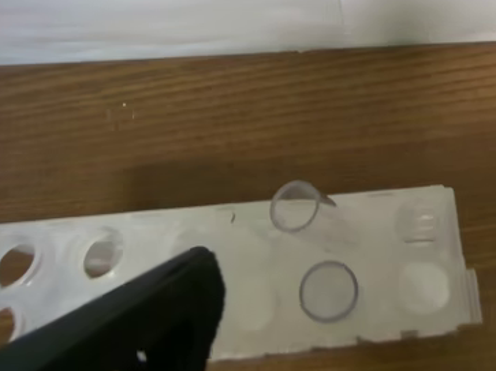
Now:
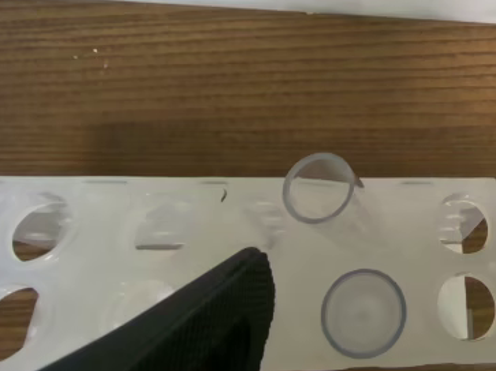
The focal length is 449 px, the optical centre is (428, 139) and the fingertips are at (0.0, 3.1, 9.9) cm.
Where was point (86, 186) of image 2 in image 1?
[133, 219]
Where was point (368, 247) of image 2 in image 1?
[339, 246]
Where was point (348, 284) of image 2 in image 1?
[317, 272]
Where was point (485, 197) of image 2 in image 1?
[436, 201]
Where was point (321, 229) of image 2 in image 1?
[300, 236]
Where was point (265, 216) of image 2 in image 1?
[269, 230]
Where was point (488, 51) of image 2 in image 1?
[459, 68]
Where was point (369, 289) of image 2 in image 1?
[332, 275]
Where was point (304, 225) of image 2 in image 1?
[287, 234]
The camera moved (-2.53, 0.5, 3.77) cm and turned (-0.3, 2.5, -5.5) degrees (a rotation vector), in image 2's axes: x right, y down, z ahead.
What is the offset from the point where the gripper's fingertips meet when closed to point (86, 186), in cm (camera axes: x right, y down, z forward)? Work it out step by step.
In image 1: (133, 219)
Lens distortion: small, but there's too little parallax to triangulate reliably
Estimated depth ~ 13.3 cm
Right of the camera = (x - centre x) * depth / focal length = (86 - 428) * 13.3 / 449 = -10.1 cm
Down from the camera = (y - centre y) * depth / focal length = (186 - 139) * 13.3 / 449 = 1.4 cm
From the fingertips = (right, down, depth) - fingertips = (-10.1, 1.4, 13.3) - (0.0, 3.1, 9.9) = (-10.1, -1.7, 3.4) cm
Between the fingers? no
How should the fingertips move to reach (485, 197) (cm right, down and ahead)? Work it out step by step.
In image 1: (436, 201)
Lens distortion: small
Without the rotation = (436, 201) rotated by (0.3, -2.5, 5.5) degrees = (411, 198)
Disparity in x = 411 - 485 = -74 px
Pixels from centre = 411 - 428 = -17 px
Depth = (focal length * move right - pixels from centre * move ahead) / disparity = (449 * (-2.53) - (-17) * 3.77) / (-74) = (-1135.97 - (-64.09)) / (-74) = -1071.88 / (-74) = 14.5 cm
Right of the camera = (x - centre x) * depth / focal length = (485 - 428) * 14.5 / 449 = 1.8 cm
Down from the camera = (y - centre y) * depth / focal length = (197 - 139) * 14.5 / 449 = 1.9 cm
From the fingertips = (right, down, depth) - fingertips = (1.8, 1.9, 14.5) - (0.0, 3.1, 9.9) = (1.8, -1.2, 4.6) cm
Between the fingers? no
